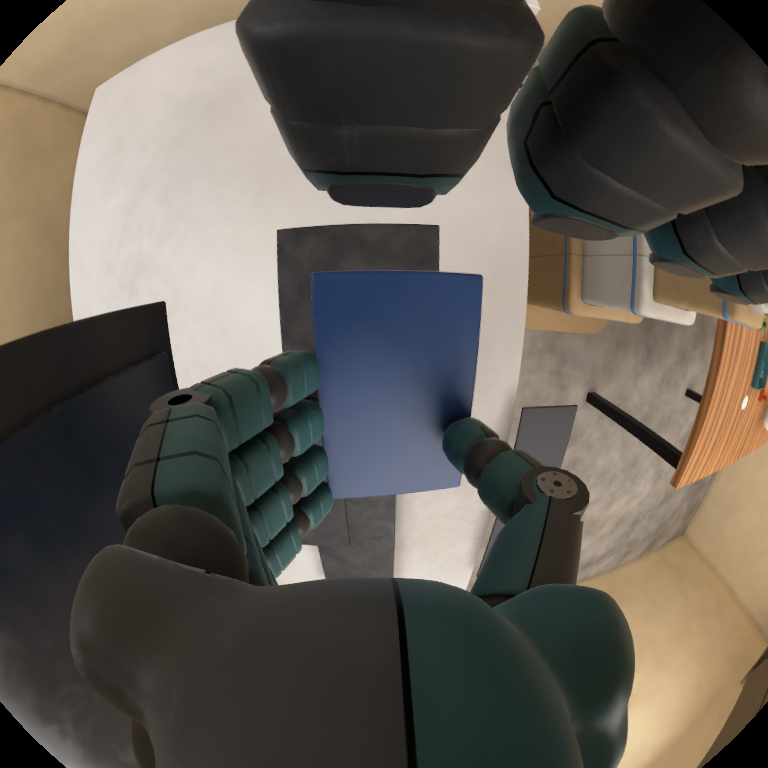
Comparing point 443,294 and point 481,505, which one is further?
point 481,505

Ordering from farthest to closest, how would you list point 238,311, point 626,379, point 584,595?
1. point 626,379
2. point 238,311
3. point 584,595

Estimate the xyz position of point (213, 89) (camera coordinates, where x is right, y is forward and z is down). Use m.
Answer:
(-0.274, 0.256, -0.474)

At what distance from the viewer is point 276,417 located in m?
0.143

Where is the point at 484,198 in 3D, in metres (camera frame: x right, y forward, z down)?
(0.138, 0.343, -0.255)

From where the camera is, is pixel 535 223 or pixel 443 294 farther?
pixel 443 294

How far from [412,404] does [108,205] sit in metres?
0.625

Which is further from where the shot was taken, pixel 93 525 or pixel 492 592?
pixel 93 525

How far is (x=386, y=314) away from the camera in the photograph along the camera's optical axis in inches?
5.82

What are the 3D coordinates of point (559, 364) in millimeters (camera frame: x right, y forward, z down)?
(808, 1219, -90)

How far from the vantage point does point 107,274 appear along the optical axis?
1.147 feet

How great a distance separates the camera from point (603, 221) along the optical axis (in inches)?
1.08

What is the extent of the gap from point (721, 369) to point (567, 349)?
74.5 centimetres

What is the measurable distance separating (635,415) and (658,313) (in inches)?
51.33

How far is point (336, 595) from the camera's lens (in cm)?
2.9

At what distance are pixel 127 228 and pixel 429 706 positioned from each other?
0.612 meters

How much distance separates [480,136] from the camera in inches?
0.77

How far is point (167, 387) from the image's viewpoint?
0.559ft

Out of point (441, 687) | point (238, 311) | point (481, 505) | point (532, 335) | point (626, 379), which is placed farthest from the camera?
point (626, 379)

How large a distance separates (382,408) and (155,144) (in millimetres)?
574

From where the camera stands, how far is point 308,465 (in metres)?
0.155

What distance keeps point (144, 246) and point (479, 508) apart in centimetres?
75.5

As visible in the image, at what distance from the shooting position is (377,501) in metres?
0.476
